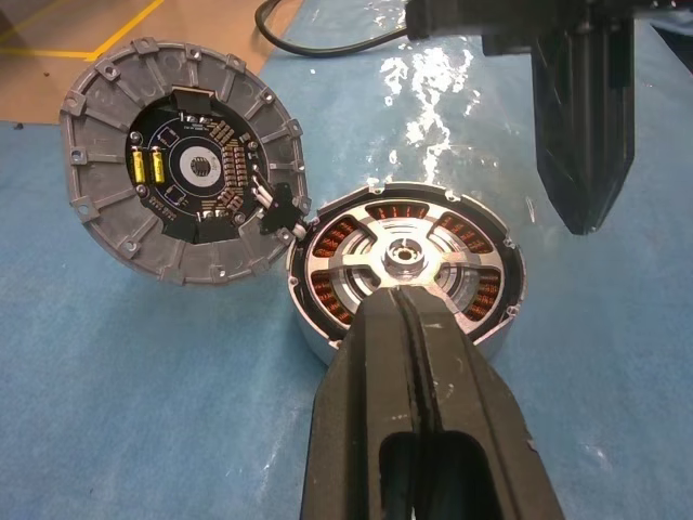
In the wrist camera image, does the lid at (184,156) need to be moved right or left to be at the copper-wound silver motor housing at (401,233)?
right
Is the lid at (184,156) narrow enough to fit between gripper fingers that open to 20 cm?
Yep
